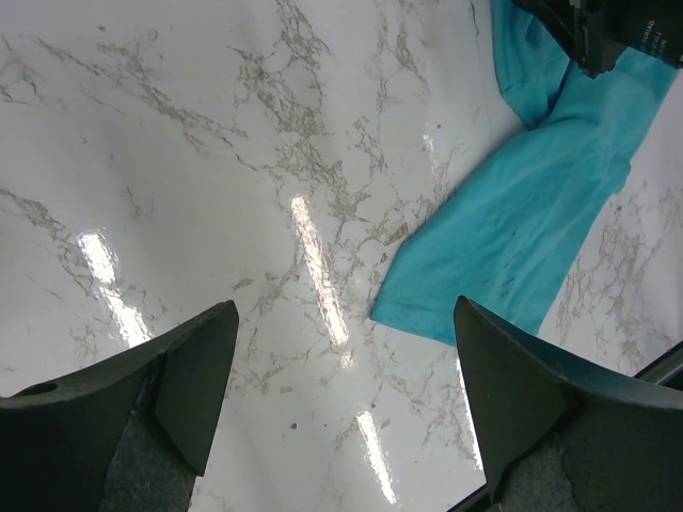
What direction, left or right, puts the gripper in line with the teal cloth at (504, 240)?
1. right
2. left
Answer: 1
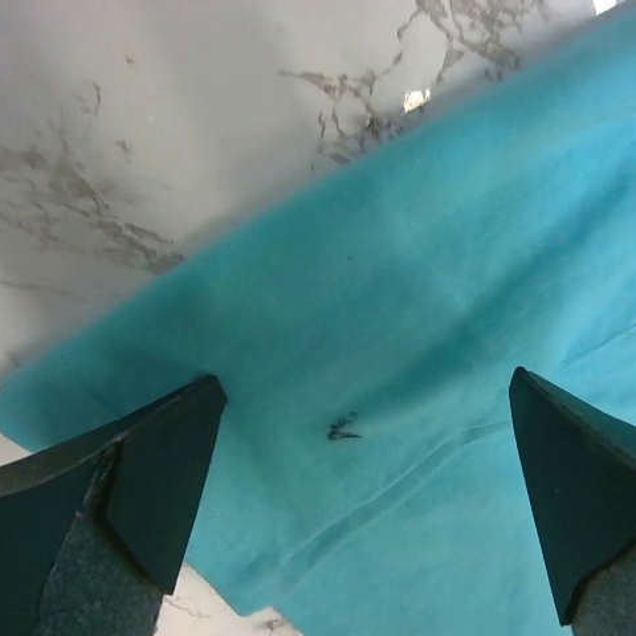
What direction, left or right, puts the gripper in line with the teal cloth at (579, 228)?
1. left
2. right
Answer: 2
